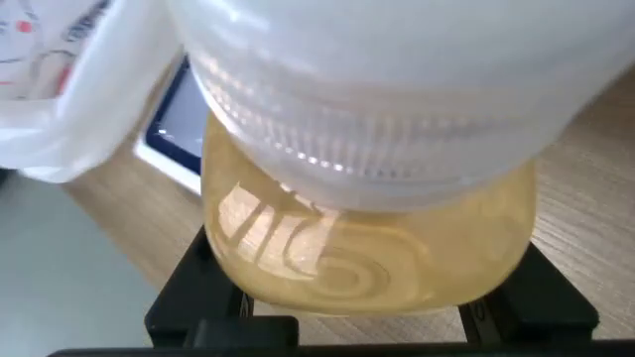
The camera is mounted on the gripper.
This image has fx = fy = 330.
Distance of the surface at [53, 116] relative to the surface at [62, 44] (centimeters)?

Straight line: 16.8 centimeters.

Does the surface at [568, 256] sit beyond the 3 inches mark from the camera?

yes

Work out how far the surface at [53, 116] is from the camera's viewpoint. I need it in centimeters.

Depth: 25.8 centimeters.

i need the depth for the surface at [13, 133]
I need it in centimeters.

Around 26.0 centimeters.

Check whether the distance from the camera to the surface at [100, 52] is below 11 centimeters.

no

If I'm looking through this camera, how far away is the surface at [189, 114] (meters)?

Its depth is about 0.251 meters.

